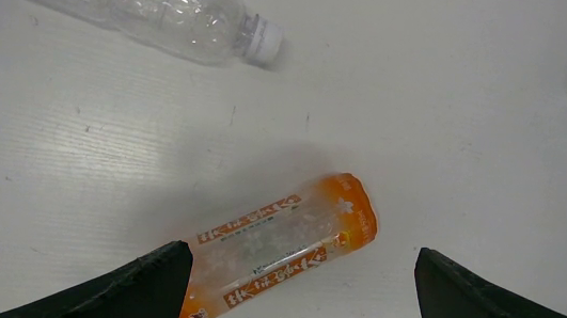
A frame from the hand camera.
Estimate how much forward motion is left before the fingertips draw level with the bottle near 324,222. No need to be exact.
0.11 metres
